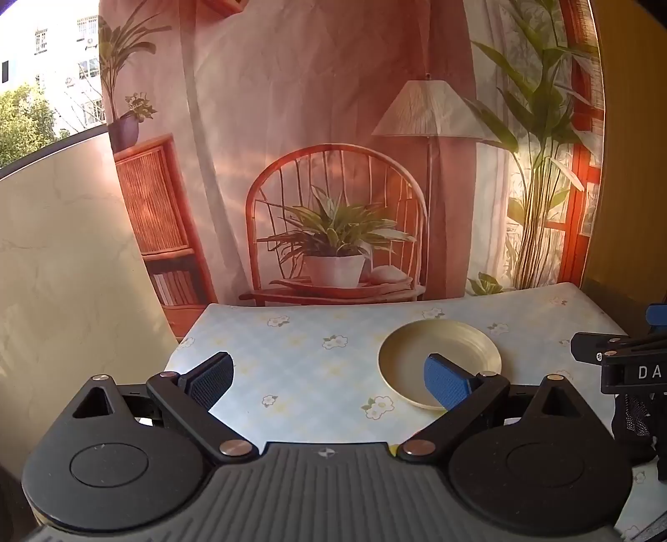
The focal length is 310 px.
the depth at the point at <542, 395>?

7.2cm.

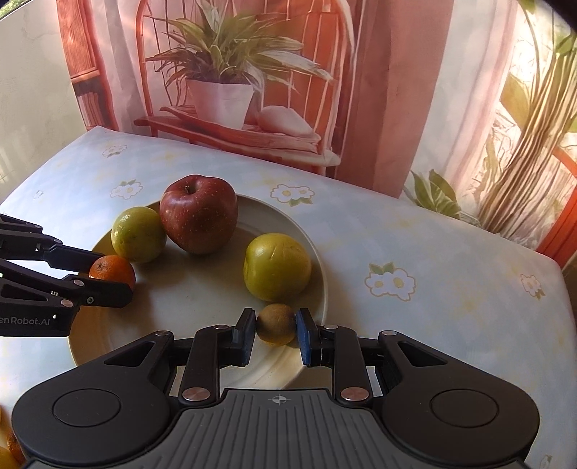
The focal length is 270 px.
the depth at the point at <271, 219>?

22.4cm.

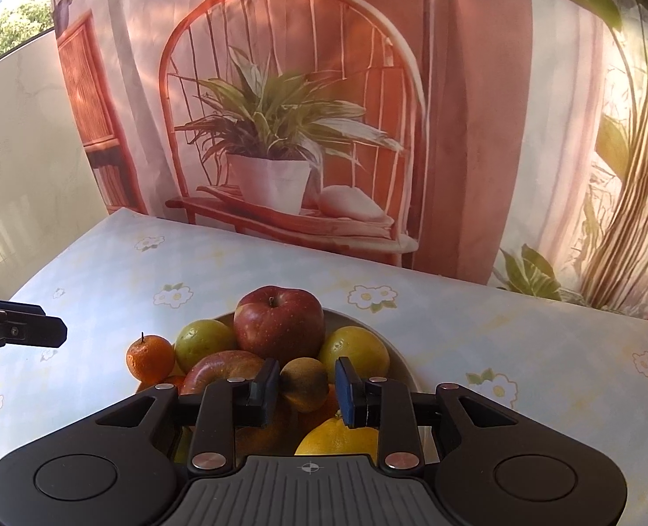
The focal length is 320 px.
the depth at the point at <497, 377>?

21.9cm.

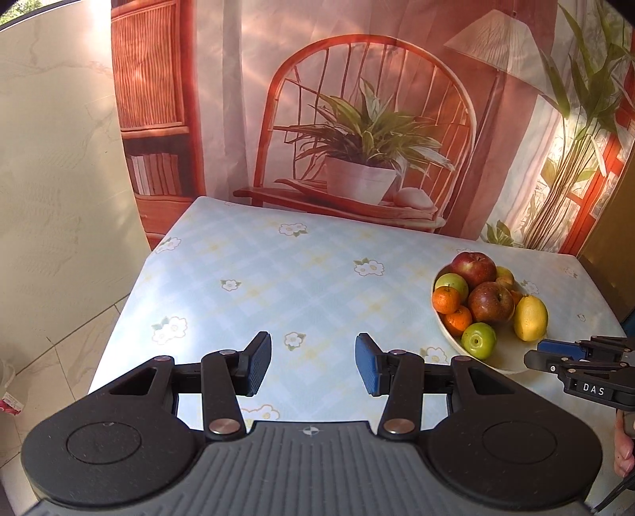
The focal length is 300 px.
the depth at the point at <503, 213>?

59.7cm.

